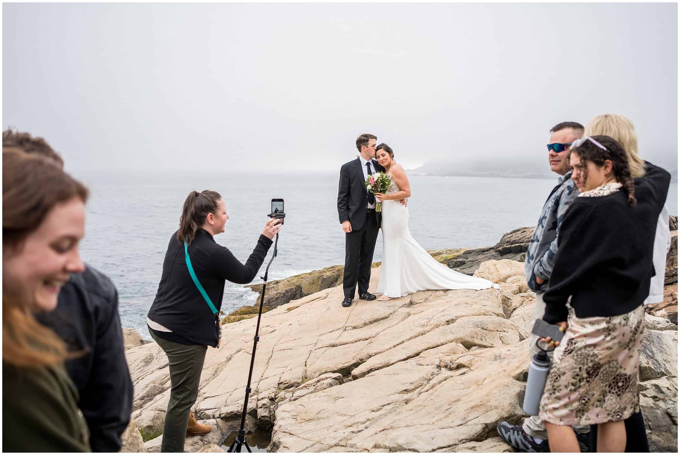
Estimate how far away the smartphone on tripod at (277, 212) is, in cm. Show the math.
Opposite edges: (282, 198), (282, 224)
True span ≈ 26.3 cm
Span in the image = 224 - 198 = 26 px
Focal length ≈ 480 px
Depth = focal length × true span / span in the image = 480 × 26.3 / 26 = 485.5 cm
